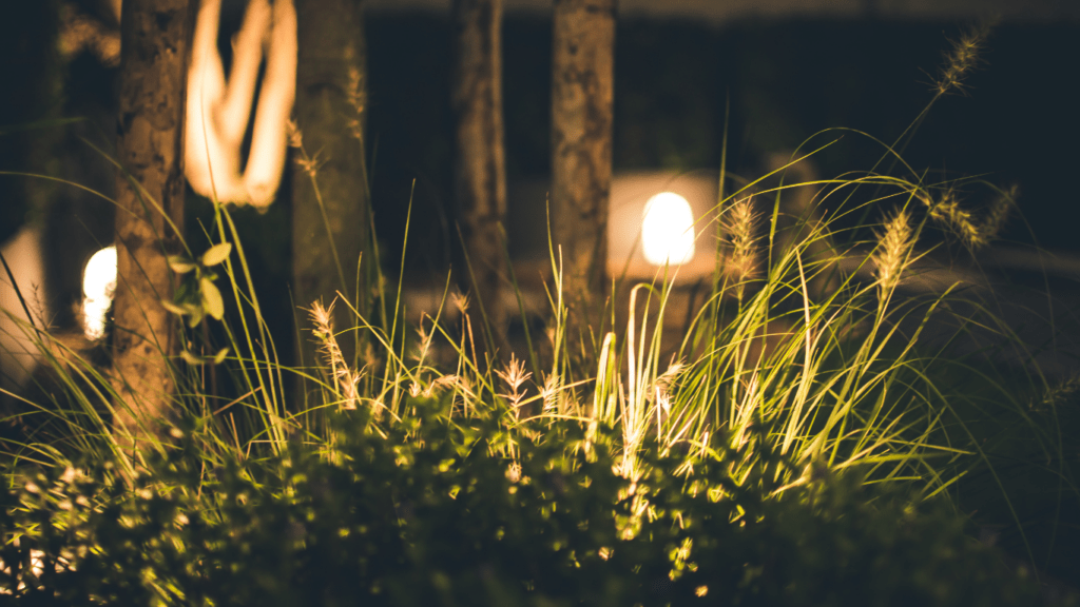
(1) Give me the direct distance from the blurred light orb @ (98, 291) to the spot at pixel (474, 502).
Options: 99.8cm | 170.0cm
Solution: 170.0cm
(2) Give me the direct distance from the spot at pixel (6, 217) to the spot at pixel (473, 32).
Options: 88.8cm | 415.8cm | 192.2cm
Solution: 192.2cm
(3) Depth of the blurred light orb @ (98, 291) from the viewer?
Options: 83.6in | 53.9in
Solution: 83.6in
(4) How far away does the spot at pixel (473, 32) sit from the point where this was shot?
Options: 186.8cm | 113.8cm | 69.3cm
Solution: 186.8cm
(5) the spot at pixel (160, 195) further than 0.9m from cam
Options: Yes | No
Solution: Yes
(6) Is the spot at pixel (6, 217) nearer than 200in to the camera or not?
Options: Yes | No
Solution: Yes
